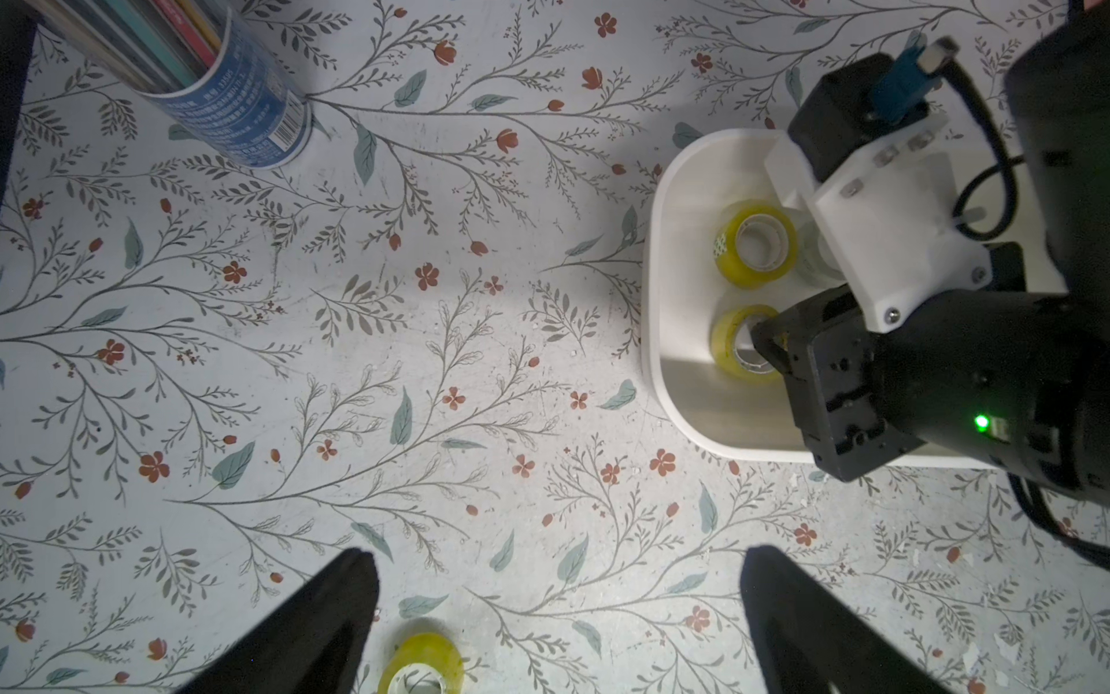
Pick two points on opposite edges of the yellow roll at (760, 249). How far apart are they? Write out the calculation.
Physical size ≈ 4.9 cm
Edge pixels: (726, 224), (789, 270)
Apparent size = sqrt((789 - 726)^2 + (270 - 224)^2) = 78 px
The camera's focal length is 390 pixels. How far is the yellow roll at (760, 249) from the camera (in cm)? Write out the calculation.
Distance = focal length * physical size / apparent size = 390 * 4.9 / 78 = 24.5 cm
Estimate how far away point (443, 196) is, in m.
0.269
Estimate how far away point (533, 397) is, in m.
0.261
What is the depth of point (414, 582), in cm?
25.0
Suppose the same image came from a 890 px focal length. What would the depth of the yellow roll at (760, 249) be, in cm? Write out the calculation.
Distance = focal length * physical size / apparent size = 890 * 4.9 / 78 = 55.9 cm
